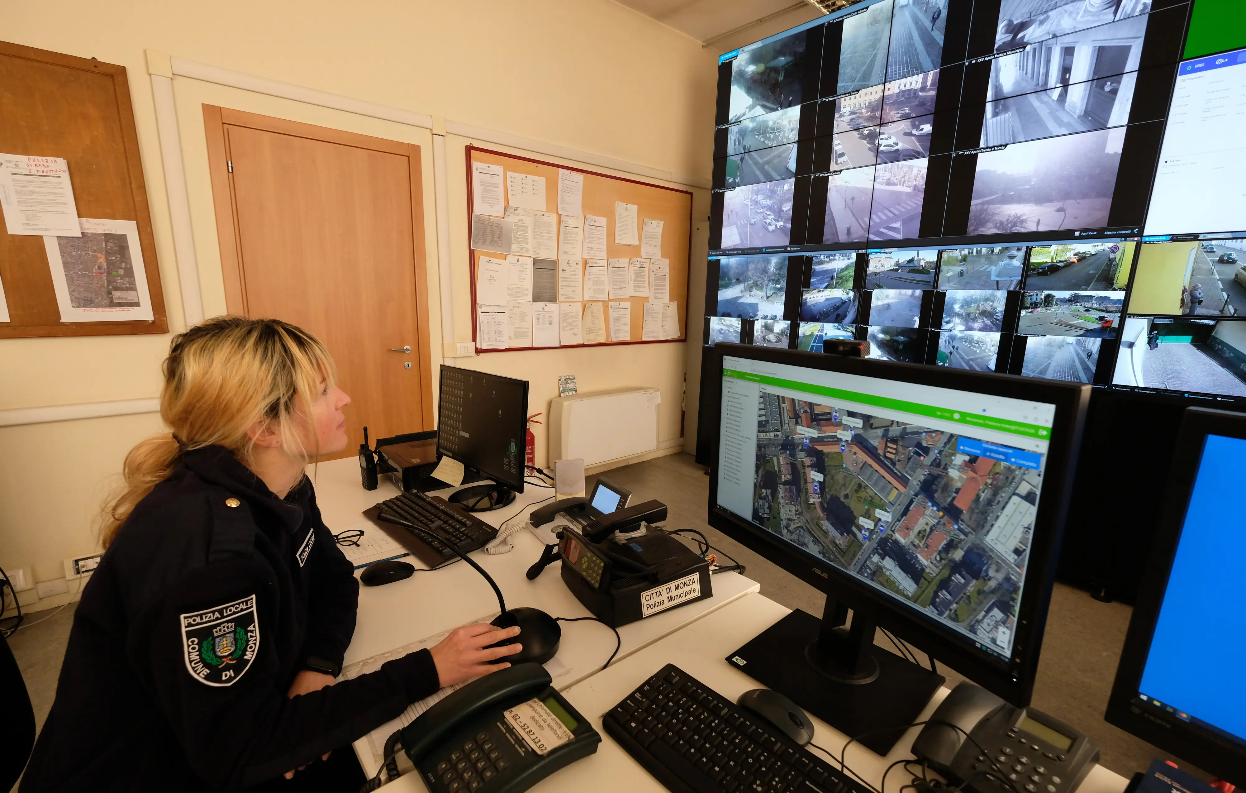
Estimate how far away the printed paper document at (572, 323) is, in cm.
352.7
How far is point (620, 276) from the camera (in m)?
3.729
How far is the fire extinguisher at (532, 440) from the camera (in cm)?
322.5
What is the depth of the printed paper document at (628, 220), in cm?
368.8
